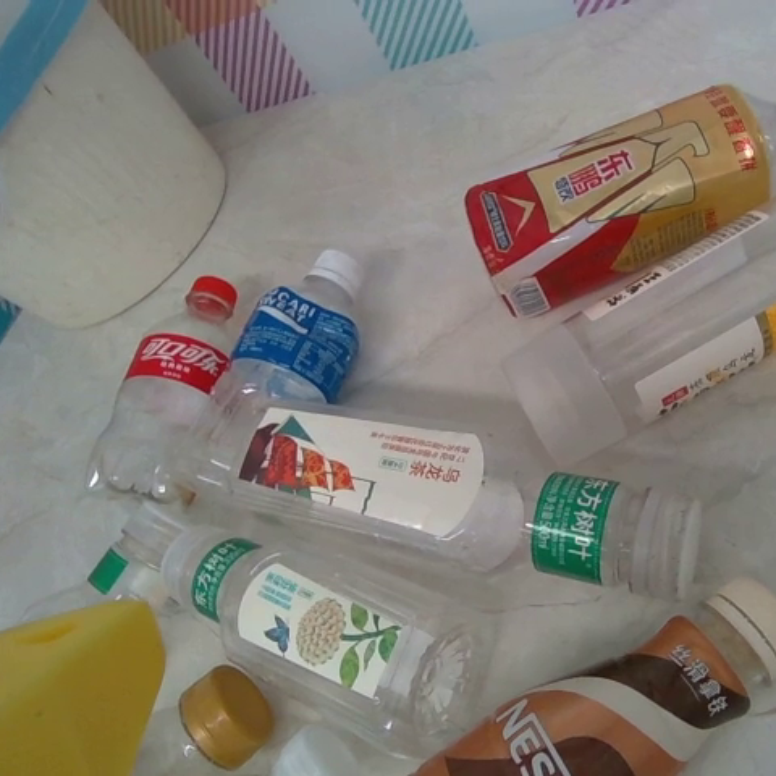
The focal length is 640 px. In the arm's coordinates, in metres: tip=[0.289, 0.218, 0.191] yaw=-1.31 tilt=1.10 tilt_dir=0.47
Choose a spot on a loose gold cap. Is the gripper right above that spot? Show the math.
Loose gold cap: pixel (222, 715)
Spot straight below the gripper: (639, 731)
Offset right in the picture ≈ -0.170 m
Offset up in the picture ≈ 0.013 m
Picture right, in the arm's axes = (cos(yaw), sin(yaw)) = (cos(-1.31), sin(-1.31)) = (0.258, -0.966)
Picture up, in the arm's axes = (-sin(yaw), cos(yaw)) = (0.966, 0.258)
Move = offset right · picture right + offset up · picture up = -0.170 · (0.258, -0.966) + 0.013 · (0.966, 0.258) = (-0.031, 0.168) m
Target = tip + move = (0.289, 0.218) + (-0.031, 0.168) = (0.258, 0.386) m
Length of the move = √((-0.031)² + 0.168²) = 0.171 m
Lined up (within 0.02 m)? 0.171 ≥ 0.02, so no
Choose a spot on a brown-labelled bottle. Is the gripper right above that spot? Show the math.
Brown-labelled bottle: pixel (618, 718)
Spot straight below the gripper: (639, 731)
Offset right in the picture ≈ -0.006 m
Offset up in the picture ≈ 0.004 m
Picture right, in the arm's axes = (cos(yaw), sin(yaw)) = (cos(-1.31), sin(-1.31)) = (0.258, -0.966)
Picture up, in the arm's axes = (-sin(yaw), cos(yaw)) = (0.966, 0.258)
Move = offset right · picture right + offset up · picture up = -0.006 · (0.258, -0.966) + 0.004 · (0.966, 0.258) = (0.002, 0.007) m
Target = tip + move = (0.289, 0.218) + (0.002, 0.007) = (0.291, 0.225) m
Length of the move = √(0.002² + 0.007²) = 0.007 m
Lined up (within 0.02 m)? 0.007 < 0.02, so yes
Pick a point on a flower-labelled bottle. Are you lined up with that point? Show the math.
Flower-labelled bottle: pixel (319, 632)
Spot straight below the gripper: (639, 731)
Offset right in the picture ≈ -0.112 m
Offset up in the picture ≈ 0.037 m
Picture right, in the arm's axes = (cos(yaw), sin(yaw)) = (cos(-1.31), sin(-1.31)) = (0.258, -0.966)
Picture up, in the arm's axes = (-sin(yaw), cos(yaw)) = (0.966, 0.258)
Move = offset right · picture right + offset up · picture up = -0.112 · (0.258, -0.966) + 0.037 · (0.966, 0.258) = (0.007, 0.118) m
Target = tip + move = (0.289, 0.218) + (0.007, 0.118) = (0.296, 0.336) m
Length of the move = √(0.007² + 0.118²) = 0.118 m
Lined up (within 0.02 m)? 0.118 ≥ 0.02, so no
